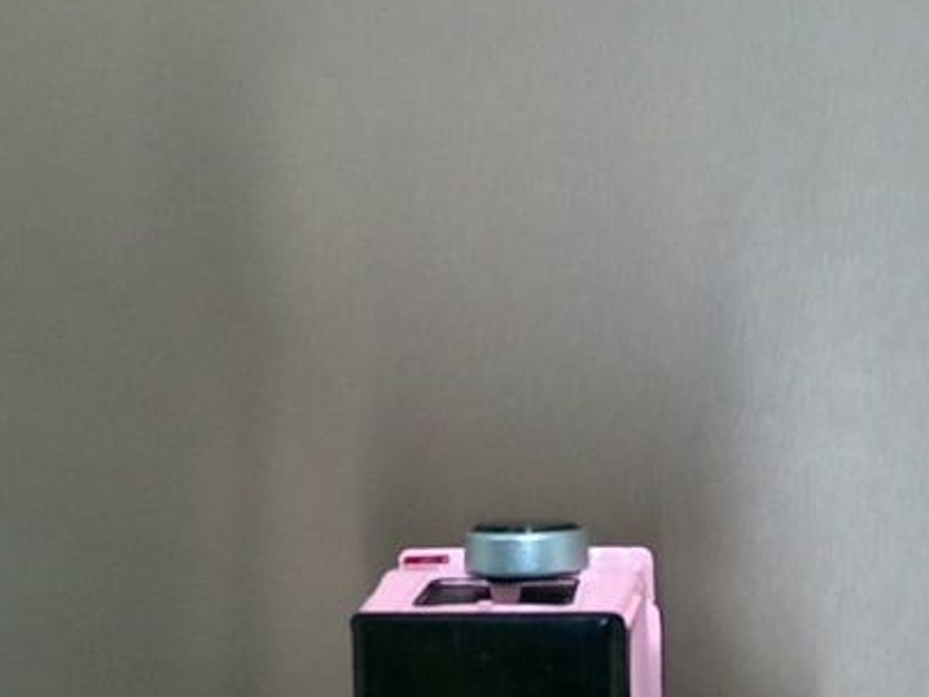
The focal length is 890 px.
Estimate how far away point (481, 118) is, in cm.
18.0
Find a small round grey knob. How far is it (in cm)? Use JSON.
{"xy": [504, 550], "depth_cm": 13.8}
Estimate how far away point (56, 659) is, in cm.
19.3
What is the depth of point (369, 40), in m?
0.183
